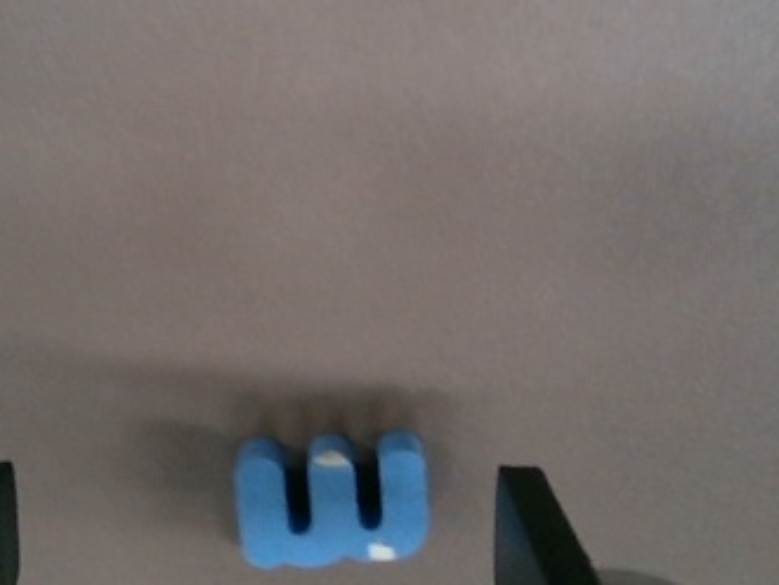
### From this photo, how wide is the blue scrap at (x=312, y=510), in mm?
25

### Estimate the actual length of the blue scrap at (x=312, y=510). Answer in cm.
3.7

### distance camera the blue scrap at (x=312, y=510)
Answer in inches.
6.9

